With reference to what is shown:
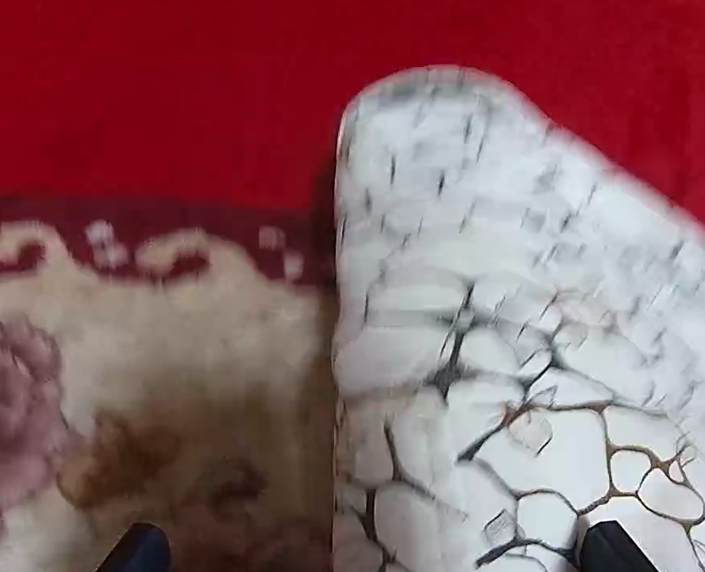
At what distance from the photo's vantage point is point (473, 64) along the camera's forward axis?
0.306 metres

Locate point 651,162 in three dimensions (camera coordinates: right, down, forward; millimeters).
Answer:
(231, -109, 328)

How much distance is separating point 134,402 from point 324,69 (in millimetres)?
228

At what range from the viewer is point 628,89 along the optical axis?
0.317 metres

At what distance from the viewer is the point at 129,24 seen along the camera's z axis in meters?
0.265

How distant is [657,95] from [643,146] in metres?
0.051

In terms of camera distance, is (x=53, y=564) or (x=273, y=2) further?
(x=273, y=2)

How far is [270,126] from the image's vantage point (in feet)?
0.954

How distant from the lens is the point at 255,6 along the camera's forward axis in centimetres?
28.1

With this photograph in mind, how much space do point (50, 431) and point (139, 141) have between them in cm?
17.7

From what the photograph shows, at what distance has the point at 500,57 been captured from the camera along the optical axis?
1.006 feet

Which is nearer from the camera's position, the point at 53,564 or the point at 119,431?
the point at 53,564

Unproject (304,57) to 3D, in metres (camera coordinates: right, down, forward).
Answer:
(-0.031, -0.149, 0.291)

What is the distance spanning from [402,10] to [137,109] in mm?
182

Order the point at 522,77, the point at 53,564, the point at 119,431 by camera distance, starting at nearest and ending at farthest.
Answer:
the point at 53,564
the point at 119,431
the point at 522,77

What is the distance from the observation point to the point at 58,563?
161 millimetres

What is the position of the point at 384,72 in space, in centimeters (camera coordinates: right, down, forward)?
(2.0, -14.2, 30.0)

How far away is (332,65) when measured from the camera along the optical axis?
29.4 centimetres

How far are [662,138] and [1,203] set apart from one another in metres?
0.483

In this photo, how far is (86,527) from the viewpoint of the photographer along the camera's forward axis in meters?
0.179

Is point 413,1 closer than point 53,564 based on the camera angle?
No

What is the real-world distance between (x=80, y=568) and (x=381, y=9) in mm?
362

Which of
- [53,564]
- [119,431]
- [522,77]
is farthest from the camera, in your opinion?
[522,77]
